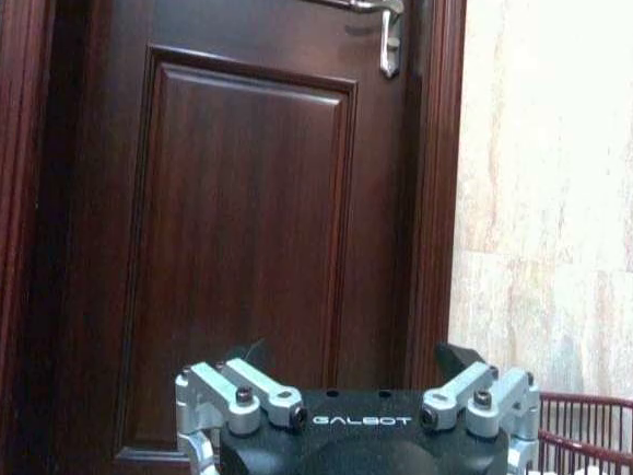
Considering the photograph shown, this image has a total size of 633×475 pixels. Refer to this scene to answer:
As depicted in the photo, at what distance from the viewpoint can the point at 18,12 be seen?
2.077ft

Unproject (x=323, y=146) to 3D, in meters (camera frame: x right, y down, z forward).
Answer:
(0.017, -0.154, 0.790)

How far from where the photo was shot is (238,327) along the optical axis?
2.526ft

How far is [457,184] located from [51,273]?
2.636ft

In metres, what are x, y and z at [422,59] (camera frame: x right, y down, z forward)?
(0.228, -0.285, 0.738)

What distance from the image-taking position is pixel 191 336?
761mm

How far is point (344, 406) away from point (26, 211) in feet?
2.366

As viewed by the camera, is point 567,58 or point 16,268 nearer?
point 16,268

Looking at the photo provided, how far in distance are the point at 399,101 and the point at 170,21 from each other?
52.0cm

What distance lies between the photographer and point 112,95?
29.53 inches

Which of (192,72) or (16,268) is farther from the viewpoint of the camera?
(192,72)

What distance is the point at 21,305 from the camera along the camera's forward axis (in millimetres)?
634

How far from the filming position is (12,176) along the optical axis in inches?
24.60

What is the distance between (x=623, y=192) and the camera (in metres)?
0.748

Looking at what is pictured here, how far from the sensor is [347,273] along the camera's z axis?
2.589 ft

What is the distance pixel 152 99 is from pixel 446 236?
0.645 m

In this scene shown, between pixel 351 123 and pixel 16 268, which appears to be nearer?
pixel 16 268

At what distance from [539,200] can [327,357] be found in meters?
0.522

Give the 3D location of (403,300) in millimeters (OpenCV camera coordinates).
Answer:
(183, 97, 724)

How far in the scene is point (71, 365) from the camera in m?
0.733

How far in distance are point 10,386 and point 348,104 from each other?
746 millimetres
